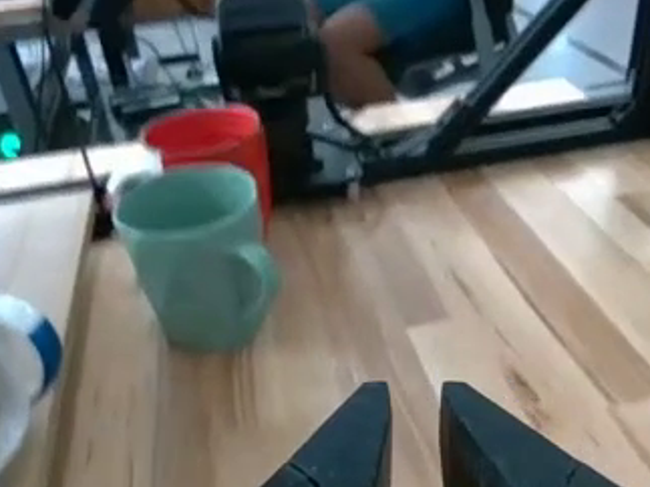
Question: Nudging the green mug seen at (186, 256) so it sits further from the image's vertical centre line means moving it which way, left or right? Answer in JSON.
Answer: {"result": "left"}

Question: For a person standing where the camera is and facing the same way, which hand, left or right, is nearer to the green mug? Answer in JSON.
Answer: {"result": "left"}

